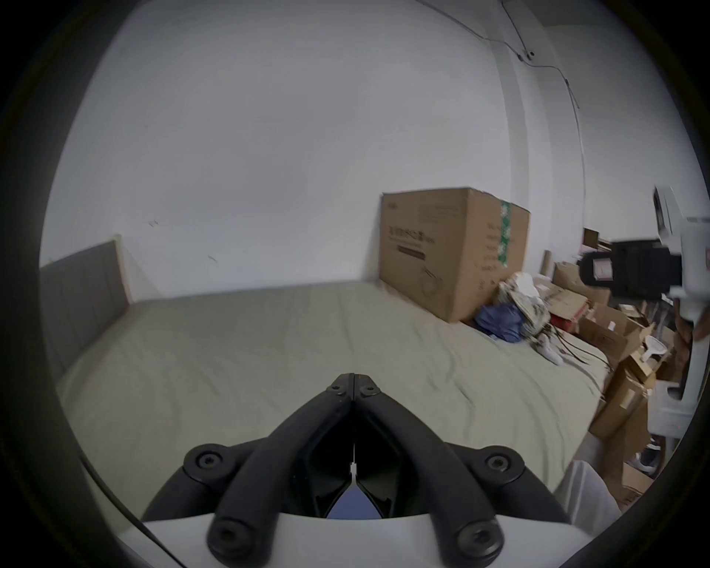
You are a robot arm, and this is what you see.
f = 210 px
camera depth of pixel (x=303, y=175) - 0.944 m.
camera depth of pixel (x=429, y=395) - 0.411 m.
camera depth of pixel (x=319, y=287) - 1.054 m.
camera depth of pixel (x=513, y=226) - 0.735 m.
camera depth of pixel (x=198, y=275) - 0.888 m.
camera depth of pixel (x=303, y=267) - 1.097 m.
